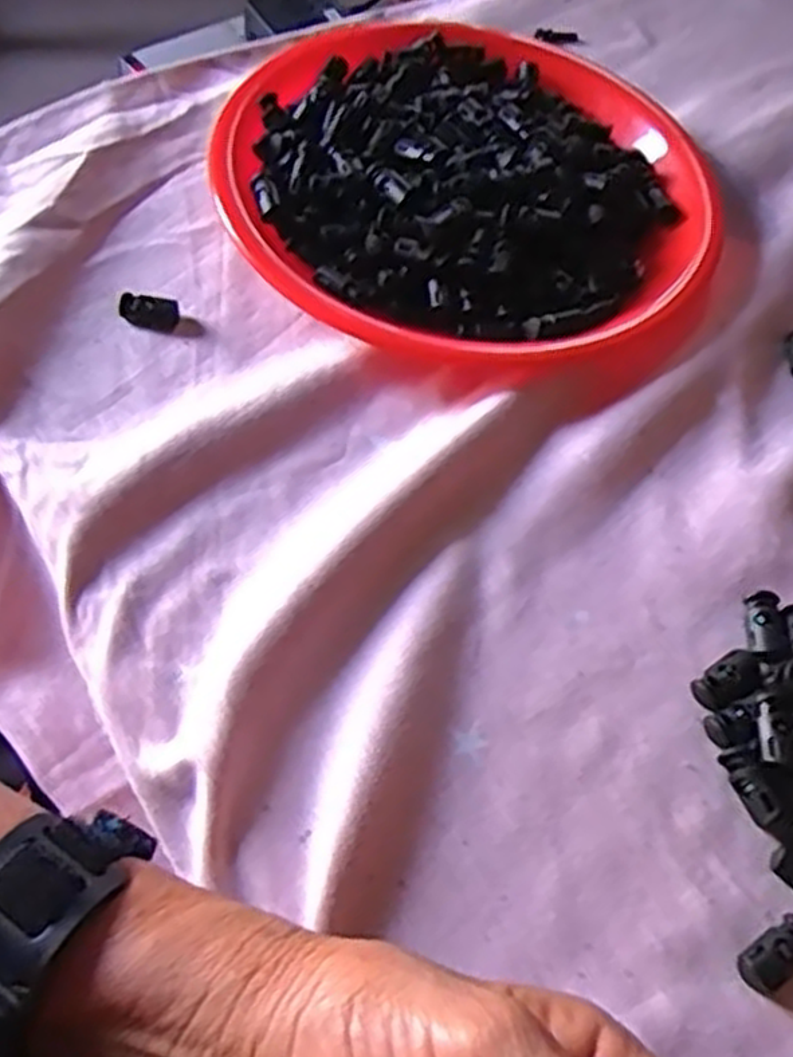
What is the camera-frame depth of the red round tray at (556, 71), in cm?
48.2
